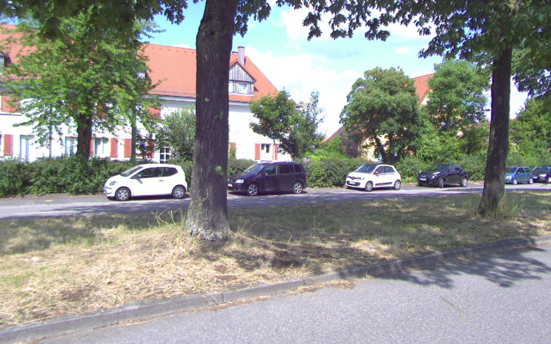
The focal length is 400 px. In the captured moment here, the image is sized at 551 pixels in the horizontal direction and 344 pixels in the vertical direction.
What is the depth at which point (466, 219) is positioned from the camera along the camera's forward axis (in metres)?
8.64

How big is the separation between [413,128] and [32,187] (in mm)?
24891

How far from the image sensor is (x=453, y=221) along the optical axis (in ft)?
27.8

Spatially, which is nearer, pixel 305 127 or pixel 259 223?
pixel 259 223

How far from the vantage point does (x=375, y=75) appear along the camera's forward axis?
1230 inches

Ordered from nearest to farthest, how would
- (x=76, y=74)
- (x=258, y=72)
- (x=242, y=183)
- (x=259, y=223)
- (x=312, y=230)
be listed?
(x=312, y=230)
(x=259, y=223)
(x=76, y=74)
(x=242, y=183)
(x=258, y=72)

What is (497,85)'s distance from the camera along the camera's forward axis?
859cm

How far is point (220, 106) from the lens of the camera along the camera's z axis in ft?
17.2

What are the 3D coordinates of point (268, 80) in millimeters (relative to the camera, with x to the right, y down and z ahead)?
(-667, -8360, 37436)

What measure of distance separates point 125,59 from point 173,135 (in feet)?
15.2

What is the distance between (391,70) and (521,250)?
1037 inches

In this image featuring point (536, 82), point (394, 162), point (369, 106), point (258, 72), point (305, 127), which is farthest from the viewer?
point (258, 72)

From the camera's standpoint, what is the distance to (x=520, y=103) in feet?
137

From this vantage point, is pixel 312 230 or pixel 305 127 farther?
pixel 305 127

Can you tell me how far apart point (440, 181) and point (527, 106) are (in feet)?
70.2

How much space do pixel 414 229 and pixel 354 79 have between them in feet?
94.6

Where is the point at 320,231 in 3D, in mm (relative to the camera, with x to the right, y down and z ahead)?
(796, 1004, 7140)

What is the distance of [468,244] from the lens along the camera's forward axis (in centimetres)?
659

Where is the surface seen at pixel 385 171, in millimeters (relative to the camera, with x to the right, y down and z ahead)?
(6776, -20, 24934)

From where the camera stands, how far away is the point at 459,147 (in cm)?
3443

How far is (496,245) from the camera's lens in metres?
6.68

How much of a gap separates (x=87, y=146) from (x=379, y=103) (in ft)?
64.1

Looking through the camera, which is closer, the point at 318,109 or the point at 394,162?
the point at 318,109
